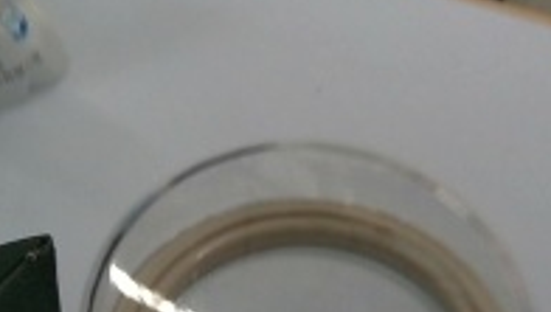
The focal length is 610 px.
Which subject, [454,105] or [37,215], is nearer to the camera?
[37,215]

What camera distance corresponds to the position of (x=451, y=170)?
0.276 m

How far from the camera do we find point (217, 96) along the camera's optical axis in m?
0.321

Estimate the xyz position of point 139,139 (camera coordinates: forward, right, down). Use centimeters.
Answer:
(29.6, -6.5, -0.8)

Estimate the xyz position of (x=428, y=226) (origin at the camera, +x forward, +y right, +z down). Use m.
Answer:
(0.250, 0.063, 0.029)

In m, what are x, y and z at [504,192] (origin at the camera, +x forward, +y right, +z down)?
(0.265, 0.100, 0.016)

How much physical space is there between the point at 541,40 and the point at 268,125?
173 mm

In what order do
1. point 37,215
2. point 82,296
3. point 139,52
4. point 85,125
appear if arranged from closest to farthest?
point 82,296
point 37,215
point 85,125
point 139,52

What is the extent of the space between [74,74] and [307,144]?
5.46 inches

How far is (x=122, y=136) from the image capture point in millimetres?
297

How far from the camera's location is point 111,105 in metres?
0.315

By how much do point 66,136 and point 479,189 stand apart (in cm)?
19.4

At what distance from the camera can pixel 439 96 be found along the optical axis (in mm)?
318

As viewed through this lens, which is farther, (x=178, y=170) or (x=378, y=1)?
(x=378, y=1)

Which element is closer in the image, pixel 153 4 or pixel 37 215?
pixel 37 215

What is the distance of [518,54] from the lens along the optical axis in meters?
0.348

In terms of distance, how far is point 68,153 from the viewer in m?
0.288

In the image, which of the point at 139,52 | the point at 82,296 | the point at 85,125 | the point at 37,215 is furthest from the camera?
the point at 139,52

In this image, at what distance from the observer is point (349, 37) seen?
0.364 metres

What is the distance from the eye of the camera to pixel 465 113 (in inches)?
12.14

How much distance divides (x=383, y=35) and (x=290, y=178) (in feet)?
0.441

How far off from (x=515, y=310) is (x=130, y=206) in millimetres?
160
